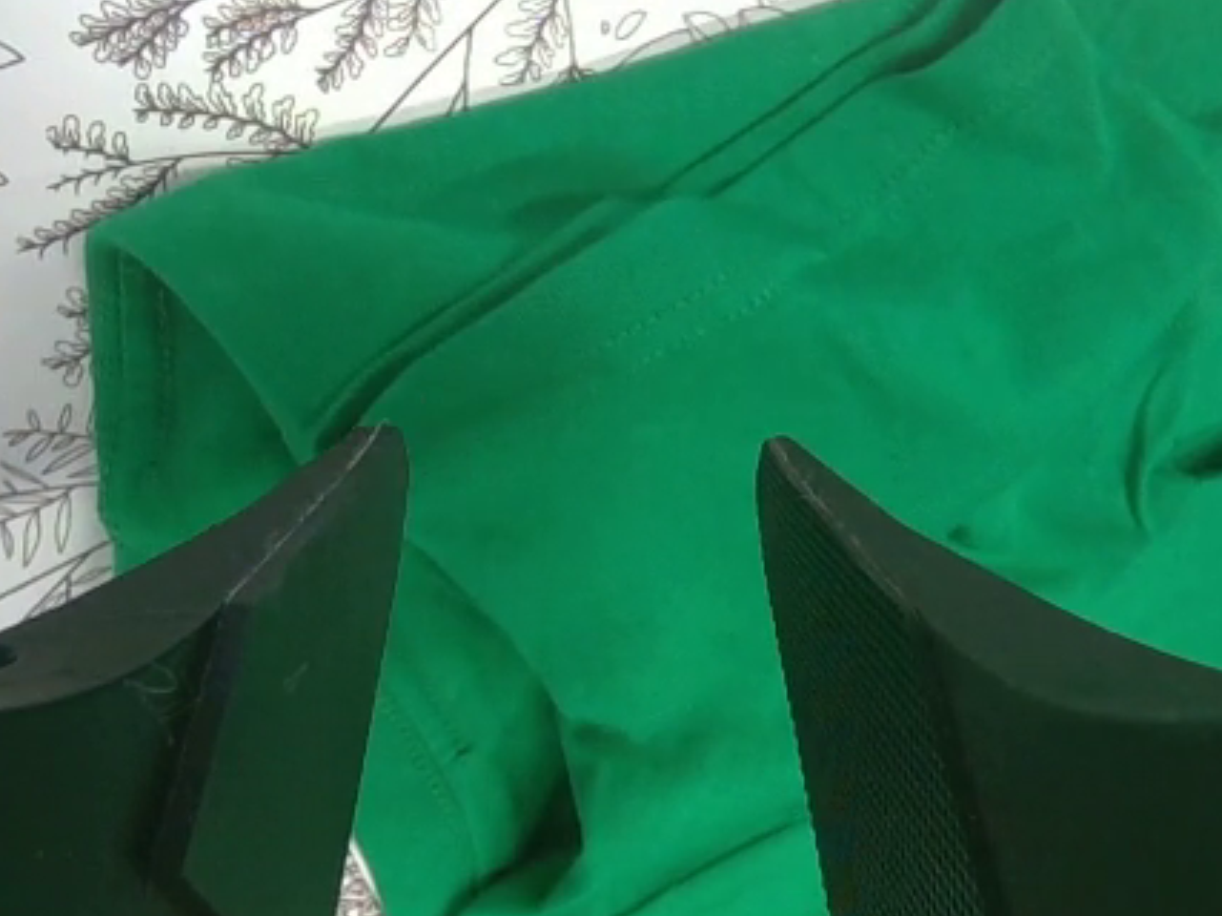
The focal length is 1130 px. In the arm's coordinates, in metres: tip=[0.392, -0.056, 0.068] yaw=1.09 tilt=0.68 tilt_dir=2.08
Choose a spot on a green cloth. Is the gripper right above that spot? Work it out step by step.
Green cloth: pixel (1103, 239)
Where the gripper would land: (504, 390)
Offset right in the image ≈ 0.126 m
Offset up in the image ≈ 0.010 m
Image right, in the arm's axes = (cos(yaw), sin(yaw)) = (cos(1.09), sin(1.09)) = (0.462, 0.887)
Image up, in the arm's axes = (-sin(yaw), cos(yaw)) = (-0.887, 0.462)
Move = offset right * image right + offset up * image up = 0.126 * (0.462, 0.887) + 0.010 * (-0.887, 0.462) = (0.049, 0.116) m
Target = tip + move = (0.392, -0.056) + (0.049, 0.116) = (0.441, 0.060) m
Distance to move = sqrt(0.049^2 + 0.116^2) = 0.126 m
Lined up (within 0.02 m)? 0.126 >= 0.02, so no
